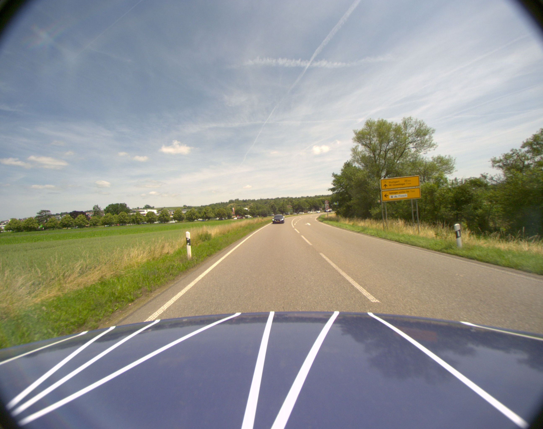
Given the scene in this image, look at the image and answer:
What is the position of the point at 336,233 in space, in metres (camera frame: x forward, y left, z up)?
(14.60, -4.88, -1.31)

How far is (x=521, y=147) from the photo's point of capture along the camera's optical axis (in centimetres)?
1198

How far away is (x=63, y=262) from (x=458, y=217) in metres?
26.0

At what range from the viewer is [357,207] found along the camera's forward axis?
3369 centimetres

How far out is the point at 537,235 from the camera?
36.8ft

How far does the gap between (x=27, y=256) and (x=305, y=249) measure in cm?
1533

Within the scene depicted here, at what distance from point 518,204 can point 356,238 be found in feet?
31.6

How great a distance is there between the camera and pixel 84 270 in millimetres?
6288

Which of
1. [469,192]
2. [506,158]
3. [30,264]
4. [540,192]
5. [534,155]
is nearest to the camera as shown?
[30,264]

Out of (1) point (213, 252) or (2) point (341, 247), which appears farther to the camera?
(2) point (341, 247)

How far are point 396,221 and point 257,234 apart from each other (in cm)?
1751

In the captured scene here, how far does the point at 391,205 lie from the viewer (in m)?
23.7

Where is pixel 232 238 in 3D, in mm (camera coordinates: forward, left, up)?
(13274, 2772, -1507)

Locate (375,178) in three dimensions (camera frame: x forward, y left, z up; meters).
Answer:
(25.40, -13.67, 5.04)

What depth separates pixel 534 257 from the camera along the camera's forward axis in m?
5.95

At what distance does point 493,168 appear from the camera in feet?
46.9

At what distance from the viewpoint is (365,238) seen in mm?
11406

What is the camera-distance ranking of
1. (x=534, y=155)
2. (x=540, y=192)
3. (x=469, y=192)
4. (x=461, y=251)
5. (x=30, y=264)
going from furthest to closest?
(x=469, y=192) > (x=534, y=155) > (x=540, y=192) > (x=30, y=264) > (x=461, y=251)

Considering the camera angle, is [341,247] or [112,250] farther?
[112,250]

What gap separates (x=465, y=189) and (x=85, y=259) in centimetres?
2498

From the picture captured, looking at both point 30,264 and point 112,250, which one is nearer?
point 30,264

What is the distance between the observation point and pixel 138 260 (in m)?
6.41

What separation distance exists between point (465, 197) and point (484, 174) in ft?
6.56
